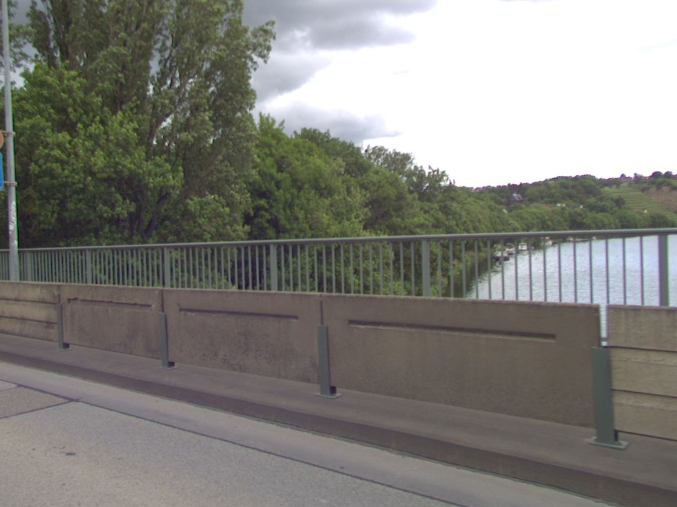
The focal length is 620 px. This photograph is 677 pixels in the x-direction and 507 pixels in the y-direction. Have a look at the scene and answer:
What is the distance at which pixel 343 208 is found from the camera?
53.4 metres

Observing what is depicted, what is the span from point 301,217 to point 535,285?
1530 inches

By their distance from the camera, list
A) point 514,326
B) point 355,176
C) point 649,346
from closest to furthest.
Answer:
point 649,346 < point 514,326 < point 355,176

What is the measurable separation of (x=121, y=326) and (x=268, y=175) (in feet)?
130

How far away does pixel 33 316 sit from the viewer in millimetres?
7986

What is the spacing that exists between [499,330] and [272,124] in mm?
56370

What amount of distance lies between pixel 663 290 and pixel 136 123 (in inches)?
983

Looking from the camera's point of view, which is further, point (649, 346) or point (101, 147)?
point (101, 147)

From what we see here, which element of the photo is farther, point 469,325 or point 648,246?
point 648,246

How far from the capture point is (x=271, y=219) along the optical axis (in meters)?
43.9

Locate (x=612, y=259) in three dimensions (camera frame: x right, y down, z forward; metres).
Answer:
(2.65, 0.05, 6.36)

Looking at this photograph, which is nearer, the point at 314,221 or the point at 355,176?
the point at 314,221

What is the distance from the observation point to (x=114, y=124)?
988 inches

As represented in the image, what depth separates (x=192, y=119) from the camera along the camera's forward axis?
104 feet

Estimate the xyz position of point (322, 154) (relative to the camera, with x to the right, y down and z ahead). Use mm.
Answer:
(-1676, -9714, 62656)

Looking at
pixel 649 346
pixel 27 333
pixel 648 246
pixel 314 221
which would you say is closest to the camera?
pixel 649 346

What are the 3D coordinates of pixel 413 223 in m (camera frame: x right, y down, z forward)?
(7.55, -3.09, 65.19)

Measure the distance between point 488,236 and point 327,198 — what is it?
46.7 meters

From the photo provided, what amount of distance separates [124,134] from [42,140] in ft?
10.5

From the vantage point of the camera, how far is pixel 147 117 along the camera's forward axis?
28.0 meters

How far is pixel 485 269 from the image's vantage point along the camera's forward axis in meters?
7.30

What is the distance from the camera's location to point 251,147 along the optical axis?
3043cm

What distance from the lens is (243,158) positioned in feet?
97.8
